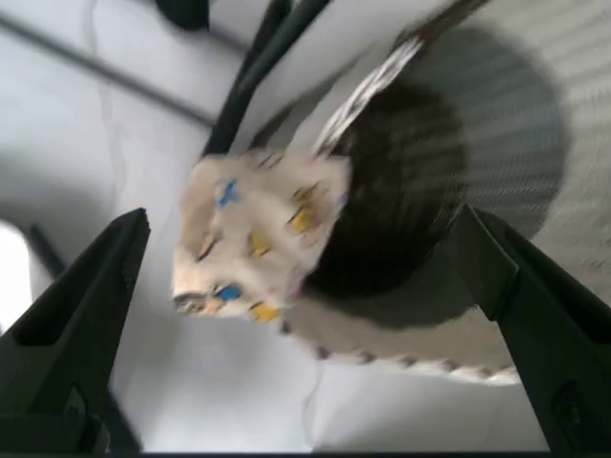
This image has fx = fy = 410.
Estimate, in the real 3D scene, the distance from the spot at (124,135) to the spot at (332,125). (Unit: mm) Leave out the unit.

469

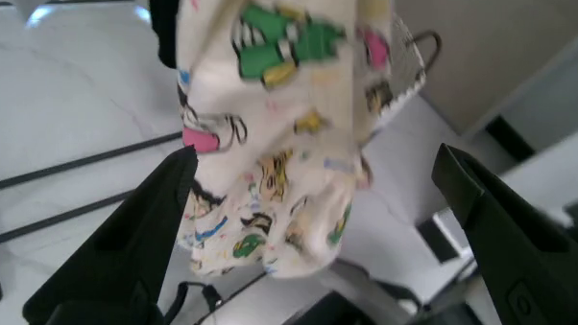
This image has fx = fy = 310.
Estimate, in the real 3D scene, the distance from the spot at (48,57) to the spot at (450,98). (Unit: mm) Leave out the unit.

1564

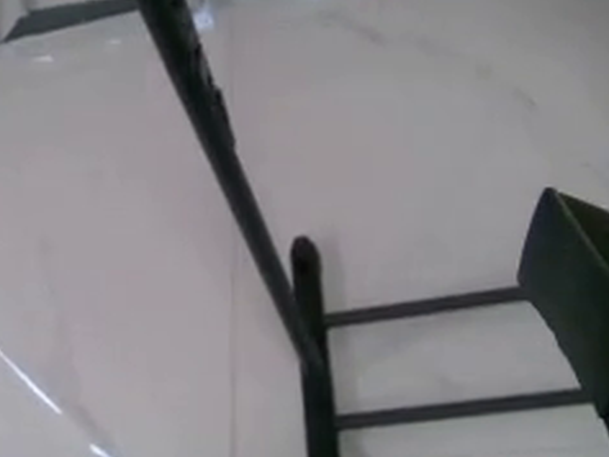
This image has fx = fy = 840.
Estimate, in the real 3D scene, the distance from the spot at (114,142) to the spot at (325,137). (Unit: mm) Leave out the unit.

353

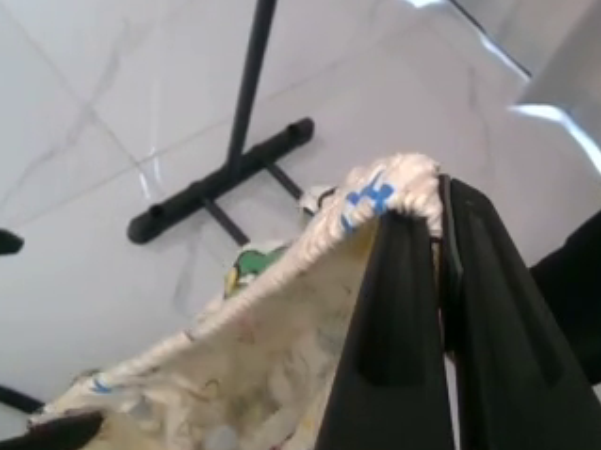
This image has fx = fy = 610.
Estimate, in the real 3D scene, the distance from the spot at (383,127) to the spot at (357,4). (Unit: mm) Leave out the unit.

355

